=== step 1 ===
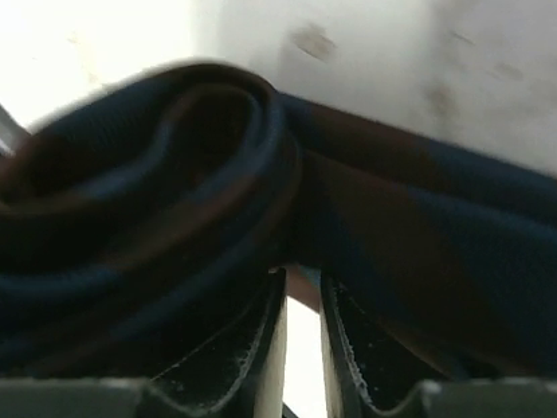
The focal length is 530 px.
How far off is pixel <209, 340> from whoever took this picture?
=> 97 mm
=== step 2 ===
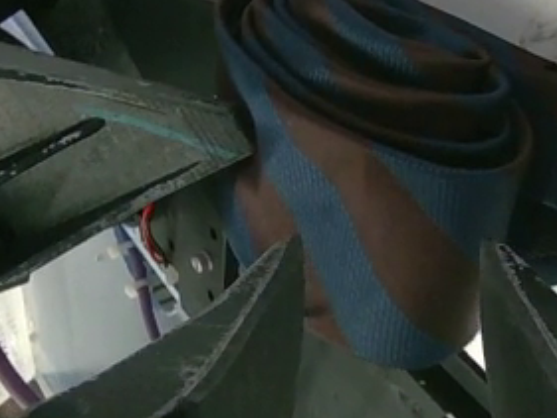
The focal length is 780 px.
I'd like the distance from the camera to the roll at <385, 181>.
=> 161 mm
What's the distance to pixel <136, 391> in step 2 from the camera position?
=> 84 mm
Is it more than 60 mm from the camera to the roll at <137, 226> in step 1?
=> yes
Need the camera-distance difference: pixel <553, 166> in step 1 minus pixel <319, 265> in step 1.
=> -36 mm
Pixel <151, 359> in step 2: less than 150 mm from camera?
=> yes
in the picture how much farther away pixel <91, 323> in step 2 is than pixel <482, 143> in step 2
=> 478 mm
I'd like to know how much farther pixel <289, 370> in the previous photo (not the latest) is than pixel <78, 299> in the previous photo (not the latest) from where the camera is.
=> 117 mm
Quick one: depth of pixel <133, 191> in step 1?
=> 87 mm
